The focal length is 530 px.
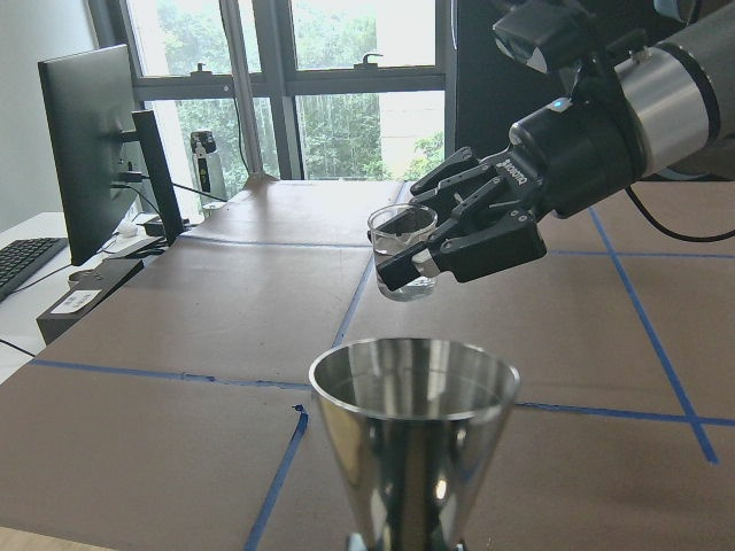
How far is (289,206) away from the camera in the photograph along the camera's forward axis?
1207 millimetres

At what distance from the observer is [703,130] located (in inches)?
12.12

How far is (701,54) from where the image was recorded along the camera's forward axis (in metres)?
0.300

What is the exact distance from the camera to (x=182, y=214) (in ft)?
4.007

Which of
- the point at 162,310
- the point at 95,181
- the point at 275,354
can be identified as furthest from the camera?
the point at 95,181

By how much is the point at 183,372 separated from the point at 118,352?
0.373 ft

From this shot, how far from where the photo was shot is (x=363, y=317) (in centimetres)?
75.9

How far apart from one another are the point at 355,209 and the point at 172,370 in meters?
0.596

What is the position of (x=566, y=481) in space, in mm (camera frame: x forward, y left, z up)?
(484, -180, -184)

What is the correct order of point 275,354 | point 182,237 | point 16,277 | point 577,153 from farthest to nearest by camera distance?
point 16,277, point 182,237, point 275,354, point 577,153

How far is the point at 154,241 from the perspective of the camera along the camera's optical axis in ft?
3.922

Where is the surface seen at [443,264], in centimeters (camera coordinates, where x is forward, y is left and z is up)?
(31.9, -4.5, 0.8)

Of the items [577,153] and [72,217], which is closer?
[577,153]

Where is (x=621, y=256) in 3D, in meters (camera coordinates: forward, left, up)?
(0.878, -0.417, 0.036)

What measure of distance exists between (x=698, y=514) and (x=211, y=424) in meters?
0.468

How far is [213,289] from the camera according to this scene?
860 millimetres

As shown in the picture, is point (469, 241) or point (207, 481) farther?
point (207, 481)

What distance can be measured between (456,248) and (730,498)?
36.3 cm

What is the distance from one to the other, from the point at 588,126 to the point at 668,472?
0.349m

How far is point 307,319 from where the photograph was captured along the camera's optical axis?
2.500 feet

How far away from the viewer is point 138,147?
113.5cm

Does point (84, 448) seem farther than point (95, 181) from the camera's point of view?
No

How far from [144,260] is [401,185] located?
23.69 inches
